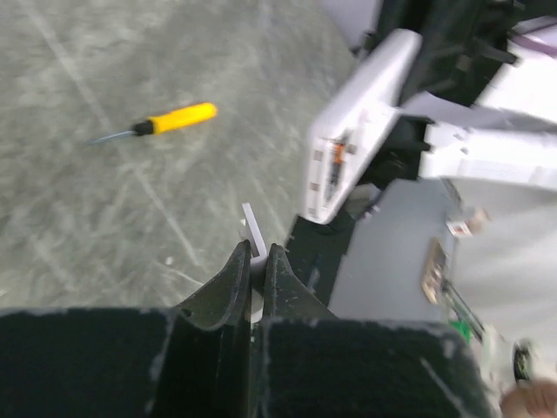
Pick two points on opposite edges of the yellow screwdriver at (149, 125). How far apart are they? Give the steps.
Real span ≈ 14.0 cm
Endpoints: (87, 143), (216, 108)
Apparent span = √((216 − 87)² + (143 − 108)²) = 134 px
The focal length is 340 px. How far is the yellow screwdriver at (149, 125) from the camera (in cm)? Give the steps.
Distance = focal length × real span / apparent span = 340 × 14.0 / 134 = 35.5 cm
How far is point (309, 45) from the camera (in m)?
0.550
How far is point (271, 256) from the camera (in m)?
0.125
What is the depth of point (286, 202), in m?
0.470
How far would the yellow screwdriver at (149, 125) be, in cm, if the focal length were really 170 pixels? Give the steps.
Distance = focal length × real span / apparent span = 170 × 14.0 / 134 = 17.8 cm
